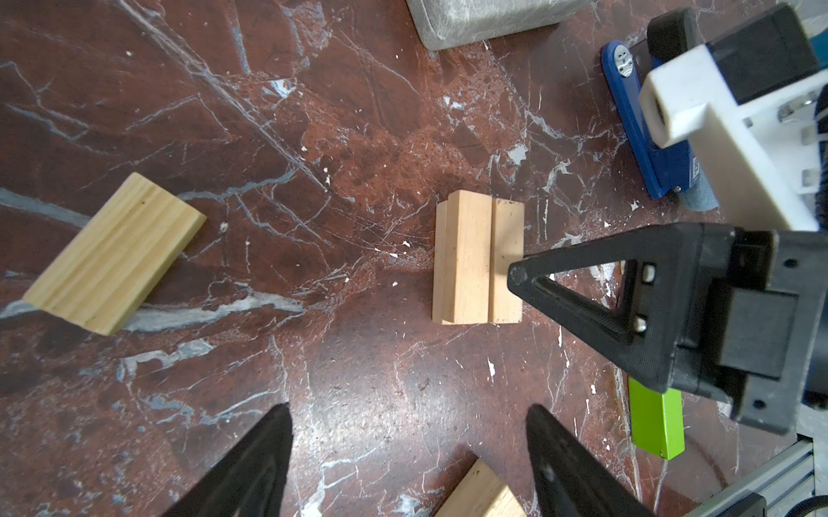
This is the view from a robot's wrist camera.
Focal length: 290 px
(1) Were the wrist camera rolled upside down about its lens axis, would the lime green block at pixel (657, 418) show up to the right or left of the grooved pale block at pixel (464, 275)?
Solution: left
(2) If the column index for the grooved pale block at pixel (464, 275) were accidentally copied from the pale wood block at pixel (93, 286), would it be too small or too large, with columns numbered left to right?
Solution: too small
(3) Making a two-panel strip of the pale wood block at pixel (93, 286) and the lime green block at pixel (657, 418) arranged as they are in the photo, which panel goes on the left, the lime green block at pixel (657, 418) or the pale wood block at pixel (93, 286)?
Solution: the pale wood block
(4) Rebuilding this photo as paper cutout layers, should the pale wood block at pixel (93, 286) be placed behind the lime green block at pixel (657, 418)?
Solution: no
